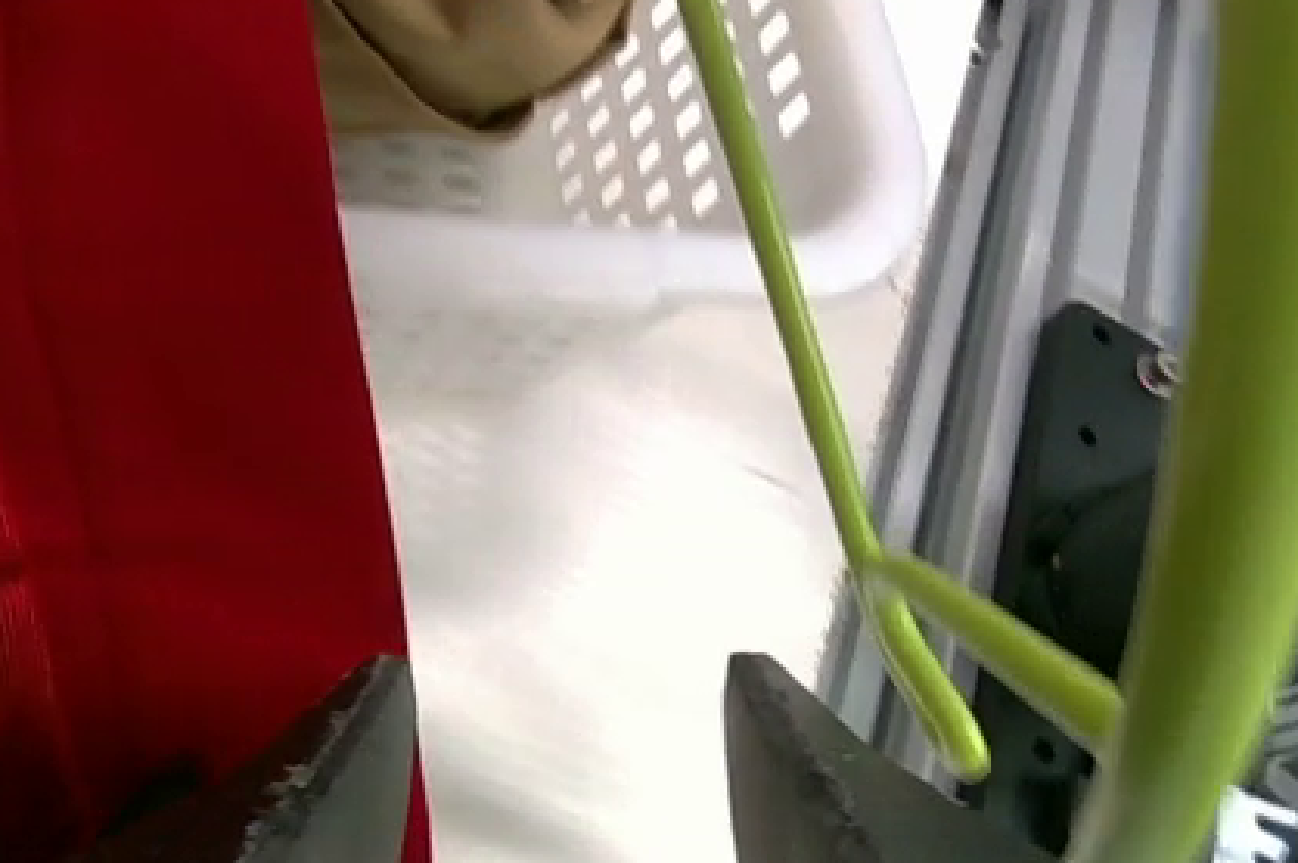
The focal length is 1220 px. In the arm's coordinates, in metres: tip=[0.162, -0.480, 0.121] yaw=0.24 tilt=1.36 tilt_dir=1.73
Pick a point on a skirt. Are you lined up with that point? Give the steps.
Skirt: at (41, 318)
Going straight down, the gripper lands at: (371, 850)
Error right in the image: about -0.067 m
Error up in the image: about 0.043 m
Image right, in the arm's axes = (cos(yaw), sin(yaw)) = (cos(0.24), sin(0.24)) = (0.971, 0.238)
Image up, in the arm's axes = (-sin(yaw), cos(yaw)) = (-0.238, 0.971)
Move = error right * image right + error up * image up = -0.067 * (0.971, 0.238) + 0.043 * (-0.238, 0.971) = (-0.075, 0.026) m
Goal = tip + move = (0.162, -0.480) + (-0.075, 0.026) = (0.087, -0.454) m
Length of the move = sqrt((-0.075)^2 + 0.026^2) = 0.079 m
Lined up (within 0.02 m)? 0.079 >= 0.02, so no
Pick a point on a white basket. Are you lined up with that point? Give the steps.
White basket: at (843, 141)
Going straight down, the gripper lands at: (371, 850)
Error right in the image: about 0.060 m
Error up in the image: about 0.114 m
Image right, in the arm's axes = (cos(yaw), sin(yaw)) = (cos(0.24), sin(0.24)) = (0.971, 0.238)
Image up, in the arm's axes = (-sin(yaw), cos(yaw)) = (-0.238, 0.971)
Move = error right * image right + error up * image up = 0.060 * (0.971, 0.238) + 0.114 * (-0.238, 0.971) = (0.031, 0.125) m
Goal = tip + move = (0.162, -0.480) + (0.031, 0.125) = (0.193, -0.355) m
Length of the move = sqrt(0.031^2 + 0.125^2) = 0.129 m
Lined up (within 0.02 m)? 0.129 >= 0.02, so no
